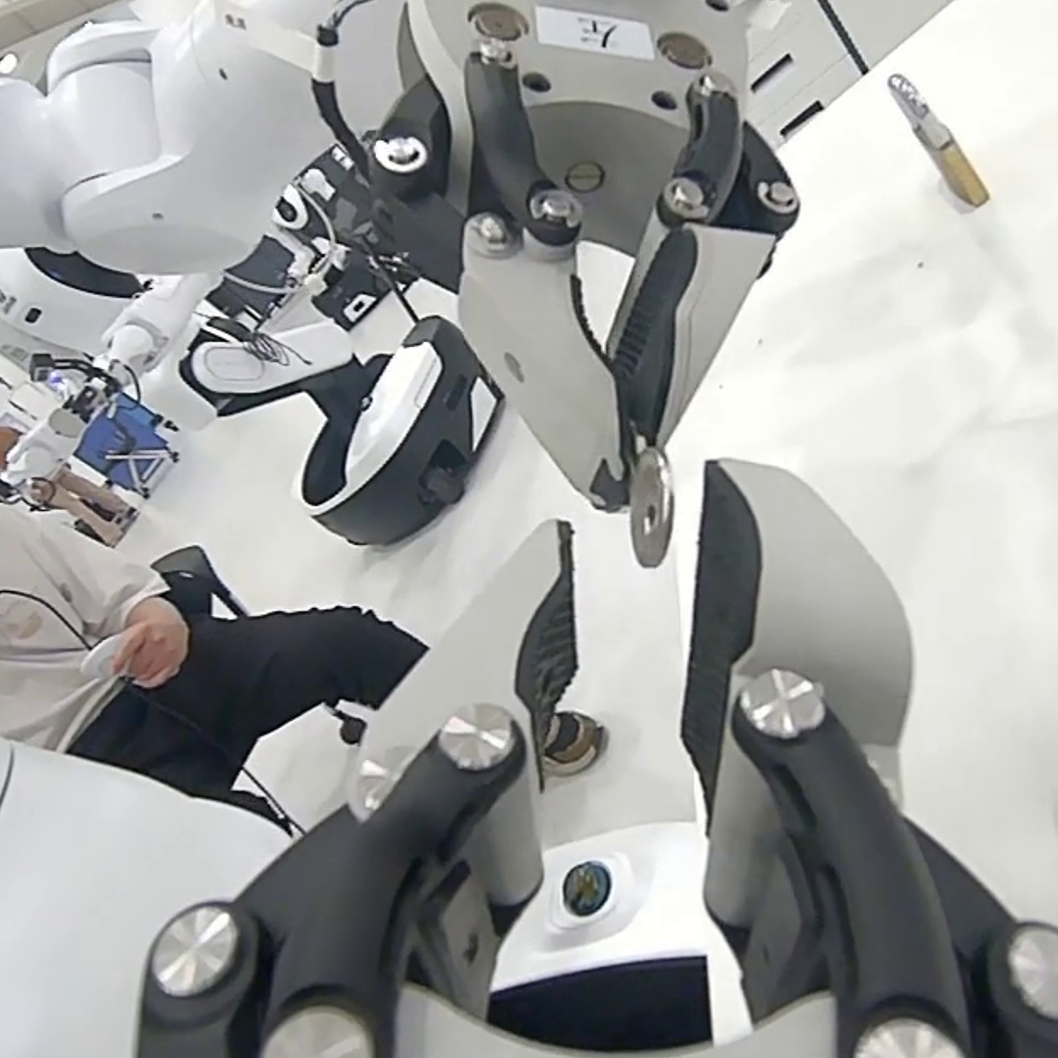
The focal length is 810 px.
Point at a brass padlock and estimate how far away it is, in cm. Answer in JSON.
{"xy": [947, 149], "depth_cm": 35.9}
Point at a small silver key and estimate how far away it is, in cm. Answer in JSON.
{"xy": [654, 513], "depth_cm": 13.5}
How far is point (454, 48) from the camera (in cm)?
15.5
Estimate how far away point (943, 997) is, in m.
0.061
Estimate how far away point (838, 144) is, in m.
0.504
